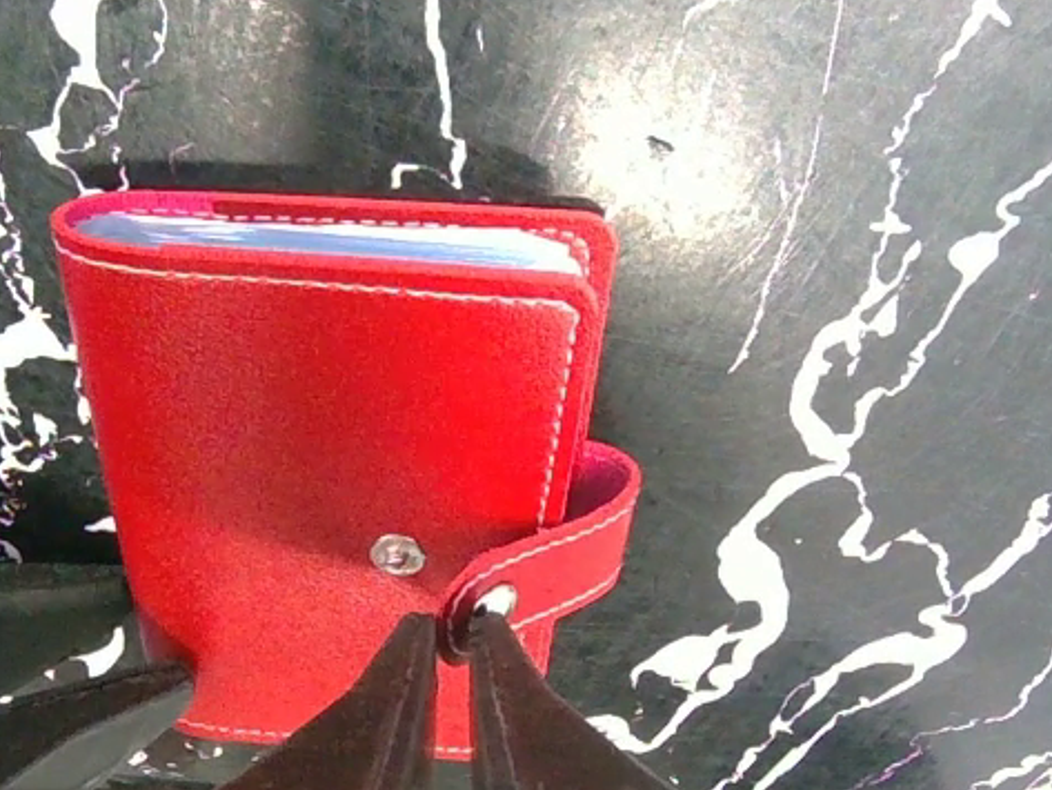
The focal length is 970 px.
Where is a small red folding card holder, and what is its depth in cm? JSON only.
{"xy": [339, 372], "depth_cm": 13.5}
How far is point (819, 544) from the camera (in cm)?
18.6
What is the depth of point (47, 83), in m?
0.128
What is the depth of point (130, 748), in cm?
17.0
